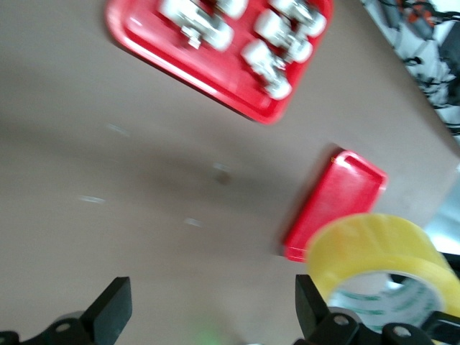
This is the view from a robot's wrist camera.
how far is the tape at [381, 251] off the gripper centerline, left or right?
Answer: right by 13.5 cm
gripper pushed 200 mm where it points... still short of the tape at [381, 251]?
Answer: no
